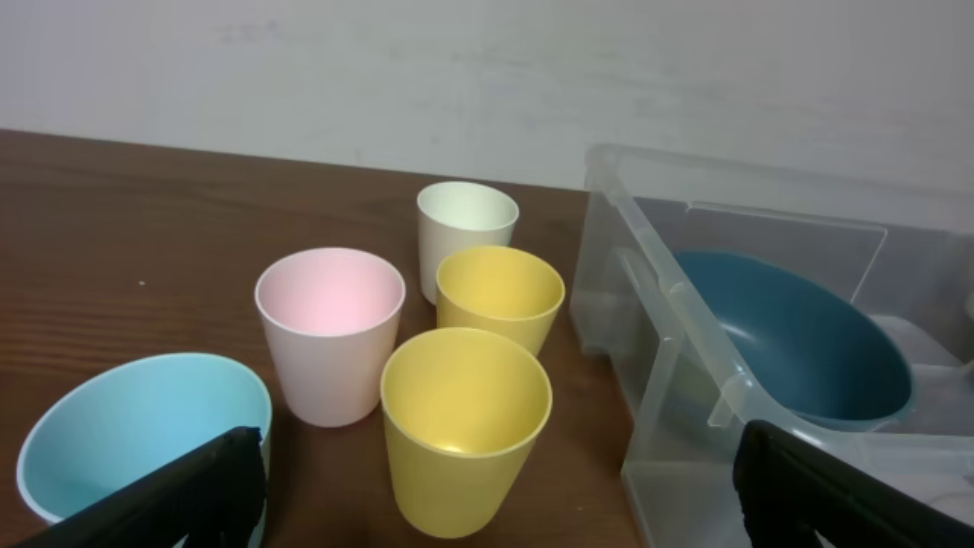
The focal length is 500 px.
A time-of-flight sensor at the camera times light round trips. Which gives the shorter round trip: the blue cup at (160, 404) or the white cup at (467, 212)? the blue cup
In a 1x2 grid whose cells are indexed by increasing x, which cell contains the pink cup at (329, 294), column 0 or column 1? column 0
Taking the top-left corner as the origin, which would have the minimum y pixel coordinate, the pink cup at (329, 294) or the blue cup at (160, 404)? the pink cup
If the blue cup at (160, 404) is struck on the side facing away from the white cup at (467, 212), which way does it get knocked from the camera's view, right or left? right
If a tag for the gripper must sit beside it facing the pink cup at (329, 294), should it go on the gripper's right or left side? left
